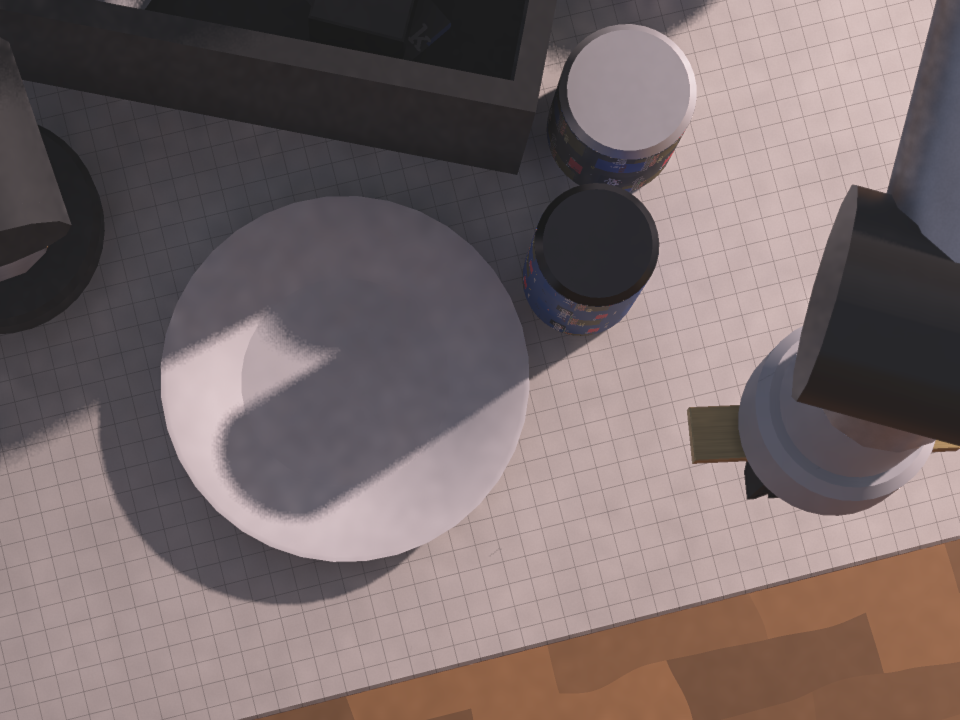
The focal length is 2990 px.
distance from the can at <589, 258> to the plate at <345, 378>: 0.6 ft.
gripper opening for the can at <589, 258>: 0.2 ft.
